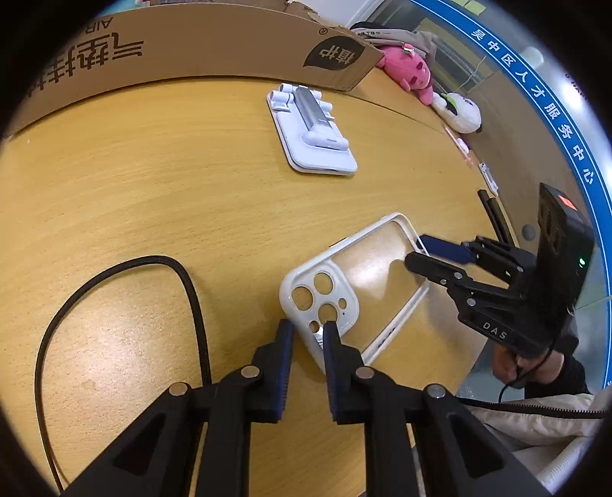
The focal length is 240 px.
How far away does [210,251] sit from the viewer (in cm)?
12.7

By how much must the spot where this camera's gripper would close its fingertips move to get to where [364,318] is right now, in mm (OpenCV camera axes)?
(41, 4, 31)

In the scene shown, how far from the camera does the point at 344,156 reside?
7.39 inches

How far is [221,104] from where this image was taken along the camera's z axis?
0.540 ft

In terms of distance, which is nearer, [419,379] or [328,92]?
[419,379]

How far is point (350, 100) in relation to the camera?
0.271 meters

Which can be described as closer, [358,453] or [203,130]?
[358,453]

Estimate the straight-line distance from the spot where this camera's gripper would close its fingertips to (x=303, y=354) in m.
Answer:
0.019

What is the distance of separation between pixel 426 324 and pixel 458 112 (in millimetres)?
684

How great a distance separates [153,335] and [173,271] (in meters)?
0.037

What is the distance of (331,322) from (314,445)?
0.268ft

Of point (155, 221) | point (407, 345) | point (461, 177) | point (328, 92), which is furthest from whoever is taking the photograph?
point (461, 177)

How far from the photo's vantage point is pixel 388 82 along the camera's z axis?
420 millimetres

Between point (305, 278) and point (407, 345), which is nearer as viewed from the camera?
point (305, 278)

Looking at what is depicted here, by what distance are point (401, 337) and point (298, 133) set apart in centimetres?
18.5

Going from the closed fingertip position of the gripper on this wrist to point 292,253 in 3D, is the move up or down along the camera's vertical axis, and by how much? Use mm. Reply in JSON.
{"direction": "up", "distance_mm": 42}

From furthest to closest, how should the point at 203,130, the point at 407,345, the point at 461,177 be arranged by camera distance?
the point at 461,177 > the point at 407,345 > the point at 203,130

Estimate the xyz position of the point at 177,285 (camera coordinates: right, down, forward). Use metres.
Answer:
(-0.070, 0.011, 0.112)

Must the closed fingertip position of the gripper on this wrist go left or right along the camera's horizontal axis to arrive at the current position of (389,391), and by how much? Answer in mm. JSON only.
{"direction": "right", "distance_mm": 28}

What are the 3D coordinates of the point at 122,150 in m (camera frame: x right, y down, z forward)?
(-0.131, -0.082, 0.114)

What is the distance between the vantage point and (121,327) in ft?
0.297

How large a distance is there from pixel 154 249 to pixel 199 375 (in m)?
0.073

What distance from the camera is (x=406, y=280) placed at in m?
0.195

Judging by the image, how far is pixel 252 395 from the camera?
0.230 ft

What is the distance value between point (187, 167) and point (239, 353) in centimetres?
12.3

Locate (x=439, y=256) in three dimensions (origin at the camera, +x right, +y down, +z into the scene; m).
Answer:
(0.133, -0.008, 0.209)

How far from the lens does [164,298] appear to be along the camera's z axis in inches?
4.21
